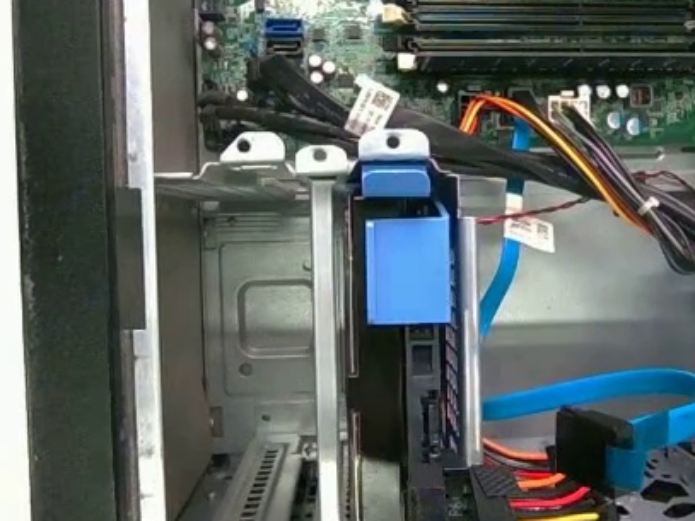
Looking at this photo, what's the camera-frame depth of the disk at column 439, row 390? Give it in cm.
17.6

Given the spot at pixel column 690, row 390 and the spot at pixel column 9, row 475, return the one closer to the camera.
spot at pixel column 690, row 390

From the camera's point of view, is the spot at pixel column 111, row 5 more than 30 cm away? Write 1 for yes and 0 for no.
0

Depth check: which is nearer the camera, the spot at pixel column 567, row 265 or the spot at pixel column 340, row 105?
spot at pixel column 340, row 105

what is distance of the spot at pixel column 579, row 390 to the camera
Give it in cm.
21.3

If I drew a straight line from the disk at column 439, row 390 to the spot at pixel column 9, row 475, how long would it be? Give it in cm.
25.1

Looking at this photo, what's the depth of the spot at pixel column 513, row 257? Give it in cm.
25.9

